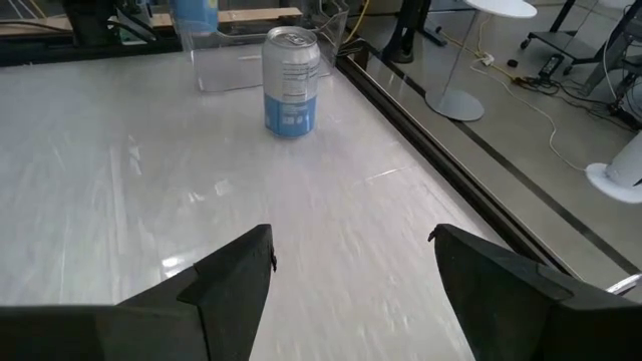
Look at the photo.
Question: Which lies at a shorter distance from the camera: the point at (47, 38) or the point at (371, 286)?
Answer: The point at (371, 286).

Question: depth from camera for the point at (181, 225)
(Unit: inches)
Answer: 12.5 inches.

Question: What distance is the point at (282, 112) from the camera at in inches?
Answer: 15.4 inches.

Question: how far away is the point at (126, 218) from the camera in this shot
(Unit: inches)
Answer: 12.4 inches.

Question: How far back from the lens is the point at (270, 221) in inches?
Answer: 13.1 inches.

